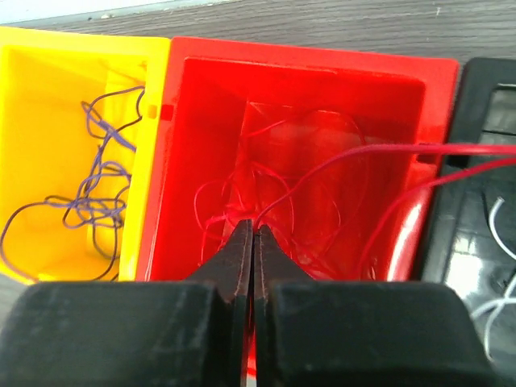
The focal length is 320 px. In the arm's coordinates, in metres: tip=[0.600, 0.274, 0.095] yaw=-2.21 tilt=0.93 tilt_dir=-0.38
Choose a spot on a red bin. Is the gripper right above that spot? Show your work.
Red bin: pixel (298, 64)
Where the gripper would land: (286, 222)
Error right in the image ~ 0.024 m
Error up in the image ~ 0.069 m
Image right, in the arm's axes = (cos(yaw), sin(yaw)) = (cos(-2.21), sin(-2.21)) = (-0.597, -0.803)
Image up, in the arm's axes = (-sin(yaw), cos(yaw)) = (0.803, -0.597)
Move = error right * image right + error up * image up = 0.024 * (-0.597, -0.803) + 0.069 * (0.803, -0.597) = (0.041, -0.060) m
New position = tip + move = (0.600, 0.274) + (0.041, -0.060) = (0.641, 0.214) m
Distance to move = sqrt(0.041**2 + (-0.060)**2) = 0.073 m
Lined up (within 0.02 m)? 0.073 >= 0.02, so no
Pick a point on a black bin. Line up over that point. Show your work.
Black bin: pixel (484, 161)
Where the gripper would land: (286, 222)
Error right in the image ~ 0.090 m
Error up in the image ~ 0.030 m
Image right, in the arm's axes = (cos(yaw), sin(yaw)) = (cos(-2.21), sin(-2.21)) = (-0.597, -0.803)
Image up, in the arm's axes = (-sin(yaw), cos(yaw)) = (0.803, -0.597)
Move = error right * image right + error up * image up = 0.090 * (-0.597, -0.803) + 0.030 * (0.803, -0.597) = (-0.030, -0.090) m
New position = tip + move = (0.600, 0.274) + (-0.030, -0.090) = (0.570, 0.184) m
Distance to move = sqrt((-0.030)**2 + (-0.090)**2) = 0.095 m
Lined up before the move (within 0.02 m)? 0.095 >= 0.02, so no
